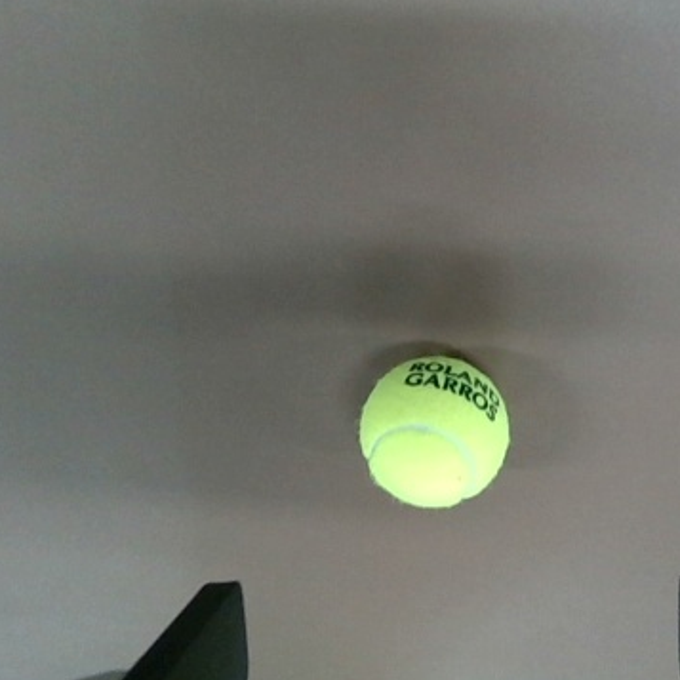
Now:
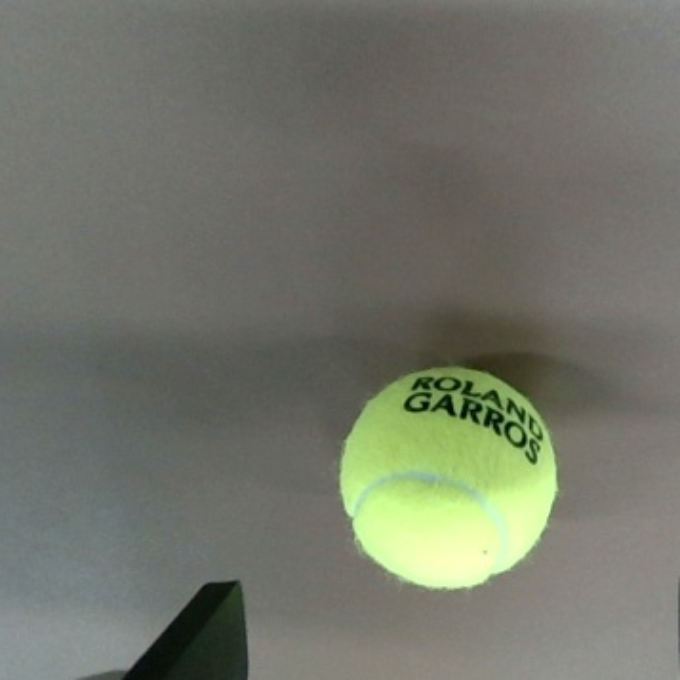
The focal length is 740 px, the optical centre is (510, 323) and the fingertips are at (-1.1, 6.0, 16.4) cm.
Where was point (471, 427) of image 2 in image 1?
[450, 396]
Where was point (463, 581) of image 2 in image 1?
[444, 502]
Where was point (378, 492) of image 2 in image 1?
[387, 439]
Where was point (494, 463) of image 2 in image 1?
[466, 420]
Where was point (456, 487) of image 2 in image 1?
[440, 435]
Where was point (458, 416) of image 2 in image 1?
[441, 388]
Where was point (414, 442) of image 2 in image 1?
[412, 406]
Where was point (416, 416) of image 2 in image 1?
[413, 388]
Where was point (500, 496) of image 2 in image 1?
[470, 442]
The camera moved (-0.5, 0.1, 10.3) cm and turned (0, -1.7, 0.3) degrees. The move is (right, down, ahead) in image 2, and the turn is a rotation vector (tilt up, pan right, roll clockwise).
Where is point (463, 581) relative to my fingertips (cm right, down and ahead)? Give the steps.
Match in image 1: (444, 502)
Lens distortion: small
Without the rotation = (444, 502) rotated by (0, 1.7, -0.3) degrees = (467, 502)
Parallax in y = 502 - 581 = -79 px
Pixels from centre = 502 - 323 = 179 px
Depth = (focal length * move down - pixels from centre * move ahead) / parallax = (740 * 0.1 - 179 * 10.3) / (-79) = (74 - 1843.7) / (-79) = -1769.7 / (-79) = 22.4 cm
Right of the camera = (x - centre x) * depth / focal length = (463 - 510) * 22.4 / 740 = -1.4 cm
Down from the camera = (y - centre y) * depth / focal length = (581 - 323) * 22.4 / 740 = 7.8 cm
Offset = (right, down, depth) - fingertips = (-1.4, 7.8, 22.4) - (-1.1, 6.0, 16.4) = (-0.3, 1.8, 6.0) cm
Would the fingertips close on that exact spot? no
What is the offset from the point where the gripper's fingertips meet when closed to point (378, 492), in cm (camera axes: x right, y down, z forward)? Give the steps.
Match in image 1: (387, 439)
Lens distortion: small
Without the rotation = (387, 439) rotated by (0, 1.7, -0.3) degrees = (410, 439)
Parallax in y = 439 - 492 = -53 px
Pixels from centre = 439 - 323 = 116 px
Depth = (focal length * move down - pixels from centre * move ahead) / parallax = (740 * 0.1 - 116 * 10.3) / (-53) = (74 - 1194.8) / (-53) = -1120.8 / (-53) = 21.1 cm
Right of the camera = (x - centre x) * depth / focal length = (378 - 510) * 21.1 / 740 = -3.8 cm
Down from the camera = (y - centre y) * depth / focal length = (492 - 323) * 21.1 / 740 = 4.8 cm
Offset = (right, down, depth) - fingertips = (-3.8, 4.8, 21.1) - (-1.1, 6.0, 16.4) = (-2.7, -1.2, 4.7) cm
Would the fingertips close on that exact spot? no
